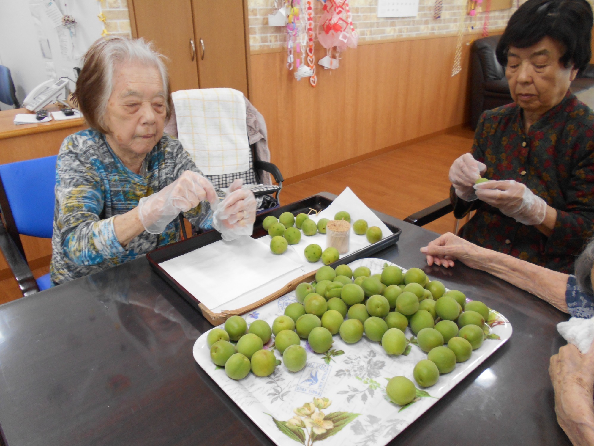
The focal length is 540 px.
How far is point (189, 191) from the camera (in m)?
1.104
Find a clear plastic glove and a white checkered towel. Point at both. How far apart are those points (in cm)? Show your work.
Clear plastic glove: at (174, 201), depth ~ 110.2 cm
White checkered towel: at (213, 129), depth ~ 192.1 cm
Offset in the image plane ~ 29.5 cm
Depth offset = 192.1 - 110.2 = 81.9 cm
Straight-line distance = sqrt(offset in the image plane**2 + depth offset**2) = sqrt(29.5**2 + 81.9**2) = 87.1 cm
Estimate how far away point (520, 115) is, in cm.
136.9
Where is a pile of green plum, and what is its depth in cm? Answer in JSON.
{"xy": [357, 319], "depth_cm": 88.2}
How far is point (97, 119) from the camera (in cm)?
118.6
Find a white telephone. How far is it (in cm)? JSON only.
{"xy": [47, 94], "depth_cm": 221.6}
